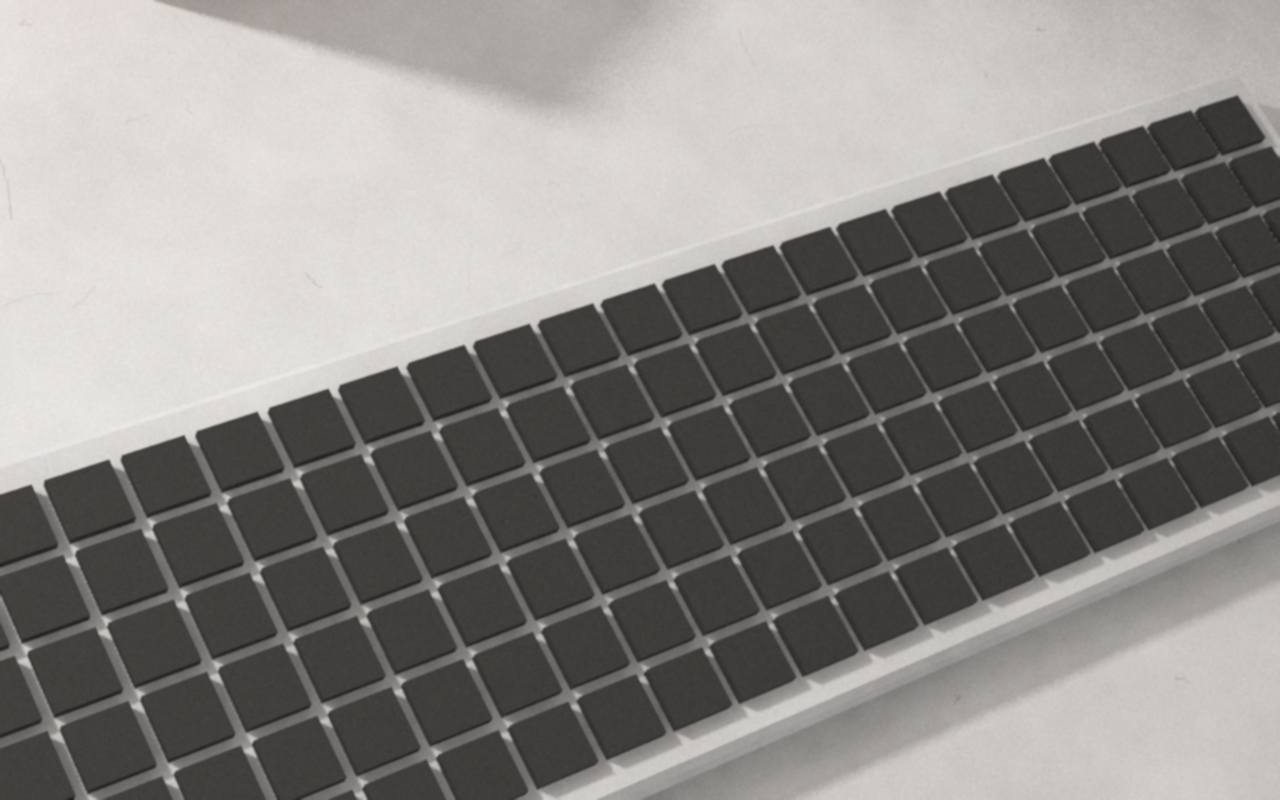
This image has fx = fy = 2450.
Camera distance of the spot at pixel (781,645), in inches? Round it. -> It's about 24 inches away.
Please tell me the depth of the spot at pixel (171,336) as seen from the camera. I need it in inches. Round it. -> It's 24 inches away.
Which is farther from the spot the photo was taken from, the spot at pixel (1158,137) or the spot at pixel (375,700)? -> I think the spot at pixel (1158,137).
The spot at pixel (662,493): more than 11 inches from the lens or not? (Y/N) -> Y
How much distance separates the camera from the spot at pixel (566,173), in inches? Round it. -> Close to 26 inches.
Taking depth into account, what's the distance between the spot at pixel (781,645) and the spot at pixel (662,493), in inches? Round it. -> About 2 inches.
